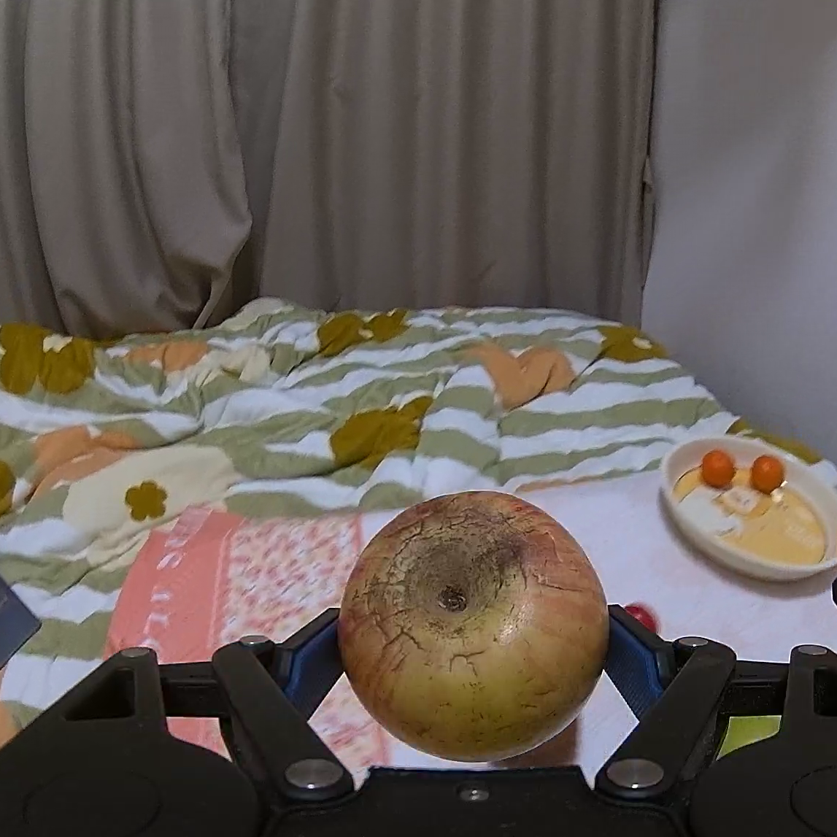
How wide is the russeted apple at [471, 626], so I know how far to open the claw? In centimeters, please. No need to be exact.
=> 6
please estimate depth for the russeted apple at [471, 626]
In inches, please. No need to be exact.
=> 4
